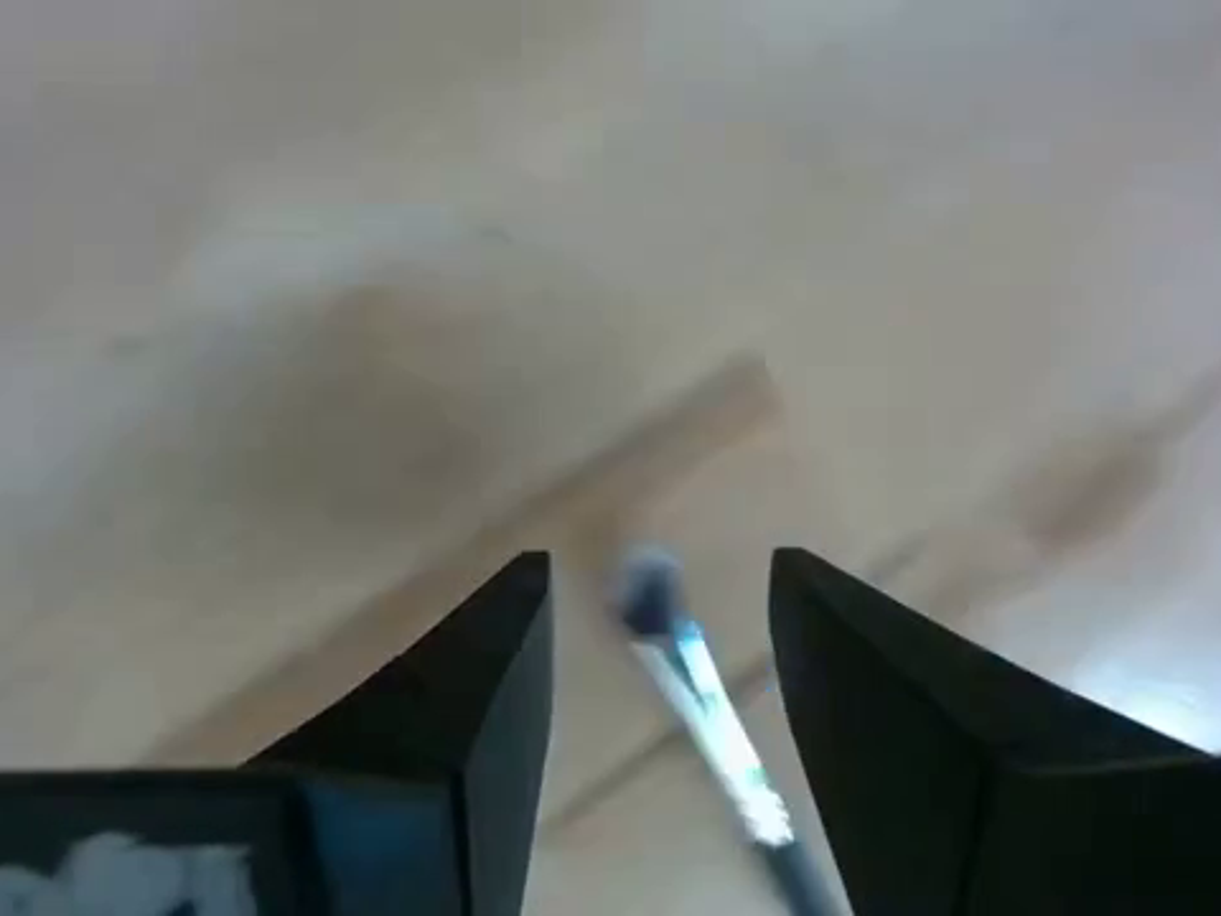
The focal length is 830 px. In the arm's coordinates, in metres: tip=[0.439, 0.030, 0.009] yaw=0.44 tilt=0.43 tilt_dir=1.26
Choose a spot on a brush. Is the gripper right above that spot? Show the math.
Brush: pixel (685, 685)
Where the gripper would land: (628, 566)
Error right in the picture ~ 0.009 m
Error up in the picture ~ -0.020 m
Picture right, in the arm's axes = (cos(yaw), sin(yaw)) = (cos(0.44), sin(0.44)) = (0.905, 0.426)
Picture up, in the arm's axes = (-sin(yaw), cos(yaw)) = (-0.426, 0.905)
Move = error right * picture right + error up * picture up = 0.009 * (0.905, 0.426) + (-0.020) * (-0.426, 0.905) = (0.017, -0.014) m
New position = tip + move = (0.439, 0.030) + (0.017, -0.014) = (0.456, 0.016) m
Length of the move = sqrt(0.017**2 + (-0.014)**2) = 0.022 m
Lined up (within 0.02 m)? 0.022 >= 0.02, so no
